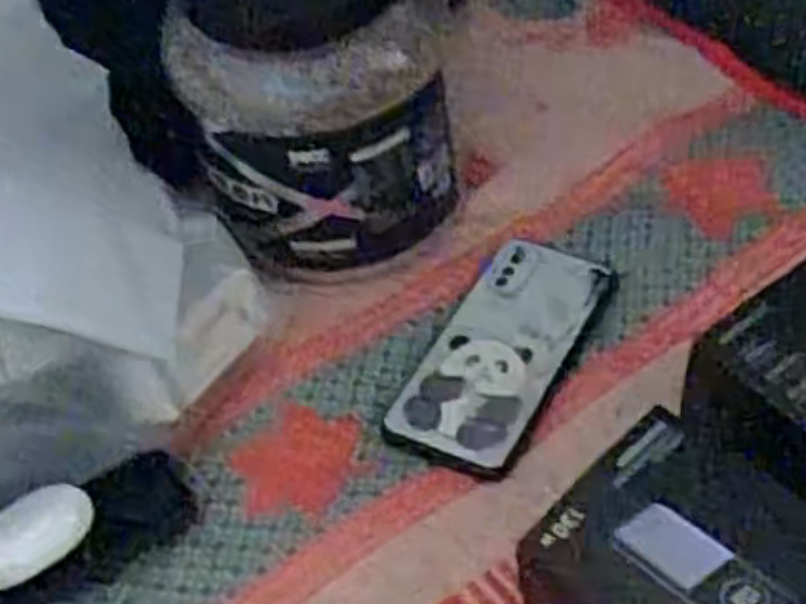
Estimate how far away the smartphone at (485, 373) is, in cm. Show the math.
Opposite edges: (563, 250), (435, 461)
Real span across the view ≈ 14.1 cm
Apparent span = √((563 − 435)² + (461 − 250)²) = 247 px
Focal length ≈ 1150 px
Depth = focal length × real span ÷ apparent span = 1150 × 14.1 ÷ 247 = 65.6 cm
